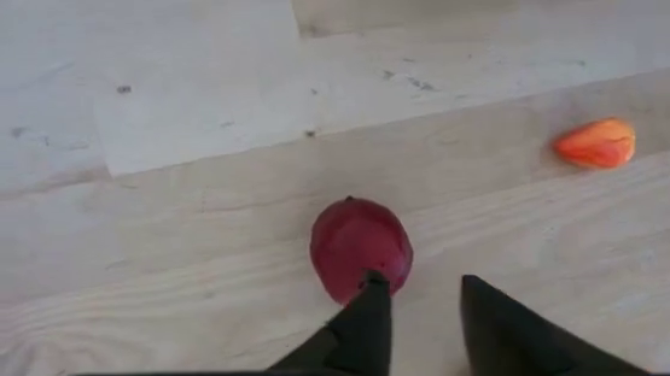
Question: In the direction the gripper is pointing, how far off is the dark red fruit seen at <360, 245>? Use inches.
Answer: Something like 1.9 inches.

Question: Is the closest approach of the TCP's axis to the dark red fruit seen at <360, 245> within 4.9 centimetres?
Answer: yes

